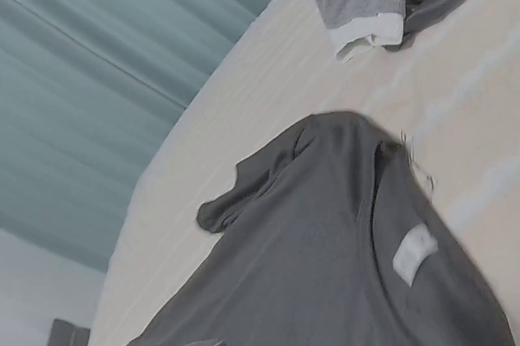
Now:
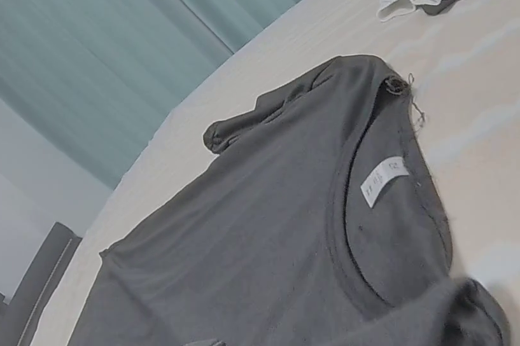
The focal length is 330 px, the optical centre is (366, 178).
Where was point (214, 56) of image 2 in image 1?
[167, 115]
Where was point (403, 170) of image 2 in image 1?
[432, 242]
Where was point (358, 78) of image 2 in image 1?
[343, 140]
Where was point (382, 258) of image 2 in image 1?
[441, 335]
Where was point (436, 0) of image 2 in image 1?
[397, 39]
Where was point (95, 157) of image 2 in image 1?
[74, 244]
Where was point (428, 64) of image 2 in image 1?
[412, 115]
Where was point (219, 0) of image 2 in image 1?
[158, 58]
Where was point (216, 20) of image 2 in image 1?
[158, 78]
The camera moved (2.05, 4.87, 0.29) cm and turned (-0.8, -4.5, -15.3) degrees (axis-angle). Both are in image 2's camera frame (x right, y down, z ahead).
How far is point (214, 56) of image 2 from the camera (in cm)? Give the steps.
In image 1: (167, 115)
Lens distortion: too large to triangulate
Depth by eye ~ 161.5 cm
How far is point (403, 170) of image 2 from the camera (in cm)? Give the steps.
In image 1: (432, 242)
Lens distortion: small
Without the rotation = (432, 242) rotated by (0.8, 4.5, 15.3) degrees = (440, 257)
Parallax in y = 257 - 170 = 87 px
Pixels from centre = 257 - 178 = 79 px
Depth = (focal length * move down - pixels from centre * move ahead) / parallax = (330 * 4.87 - 79 * 0.29) / 87 = (1607.1 - 22.91) / 87 = 1584.19 / 87 = 18.2 cm
